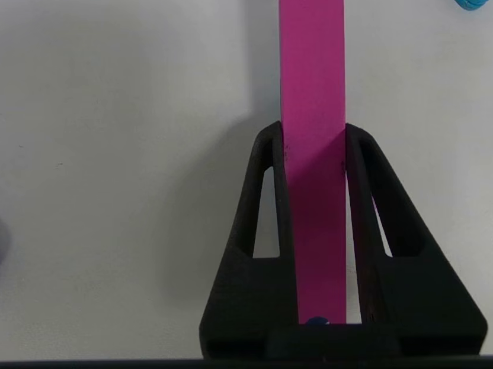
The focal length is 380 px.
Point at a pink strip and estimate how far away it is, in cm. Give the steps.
Position in the image: (312, 50)
Endpoints: (283, 133), (344, 132)
Size in pixels = sqrt((344 - 283)**2 + (133 - 132)**2) = 61 px
Real size ~ 1.9 cm
Distance = focal length * real size / size in pixels = 380 * 1.9 / 61 = 11.8 cm
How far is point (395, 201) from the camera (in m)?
0.10
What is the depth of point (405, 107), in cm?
16.2
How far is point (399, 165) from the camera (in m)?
0.16
